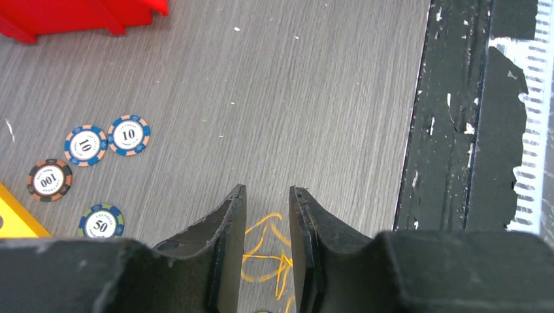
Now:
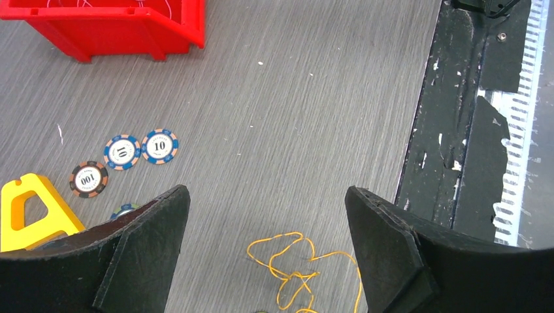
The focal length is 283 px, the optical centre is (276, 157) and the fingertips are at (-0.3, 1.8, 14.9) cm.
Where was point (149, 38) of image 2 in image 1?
[103, 10]
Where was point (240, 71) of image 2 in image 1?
[214, 40]
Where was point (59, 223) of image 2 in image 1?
[18, 233]
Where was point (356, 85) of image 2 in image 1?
[349, 45]
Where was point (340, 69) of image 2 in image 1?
[330, 29]
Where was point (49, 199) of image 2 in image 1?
[4, 209]
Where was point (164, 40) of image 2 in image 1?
[121, 10]
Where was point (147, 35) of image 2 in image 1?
[101, 7]
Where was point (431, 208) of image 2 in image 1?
[443, 179]
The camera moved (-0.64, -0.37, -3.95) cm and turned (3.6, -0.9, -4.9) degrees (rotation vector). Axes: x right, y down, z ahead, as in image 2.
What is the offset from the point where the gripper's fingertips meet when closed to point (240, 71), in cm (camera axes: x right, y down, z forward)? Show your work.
In image 1: (214, 40)
Lens distortion: small
Corrected for the turn = (214, 40) rotated by (-3.6, 0.9, 4.9) degrees = (229, 56)
Disparity in y = 56 - 71 = -15 px
Pixels from centre = 56 - 157 = -101 px
Depth = (focal length * move down - pixels from centre * move ahead) / disparity = (283 * (-0.37) - (-101) * (-3.95)) / (-15) = (-104.71 - 398.95) / (-15) = -503.66 / (-15) = 33.6 cm
Right of the camera = (x - centre x) * depth / focal length = (240 - 276) * 33.6 / 283 = -4.3 cm
Down from the camera = (y - centre y) * depth / focal length = (71 - 157) * 33.6 / 283 = -10.2 cm
From the fingertips = (right, down, depth) - fingertips = (-4.3, -10.2, 33.6) - (-0.3, 1.8, 14.9) = (-4.0, -12.0, 18.7) cm
Would the fingertips close on that exact spot? no
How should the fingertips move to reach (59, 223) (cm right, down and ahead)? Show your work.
In image 1: (18, 233)
Lens distortion: small
Corrected for the turn = (18, 233) rotated by (-3.6, 0.9, 4.9) degrees = (16, 229)
Disparity in x = 16 - 59 = -43 px
Pixels from centre = 16 - 276 = -260 px
Depth = (focal length * move right - pixels from centre * move ahead) / disparity = (283 * (-0.64) - (-260) * (-3.95)) / (-43) = (-181.12 - 1027) / (-43) = -1208.12 / (-43) = 28.1 cm
Right of the camera: about -21.9 cm
Down from the camera: about 6.7 cm
From the fingertips = (right, down, depth) - fingertips = (-21.9, 6.7, 28.1) - (-0.3, 1.8, 14.9) = (-21.6, 4.9, 13.2) cm
Would the fingertips close on that exact spot? no
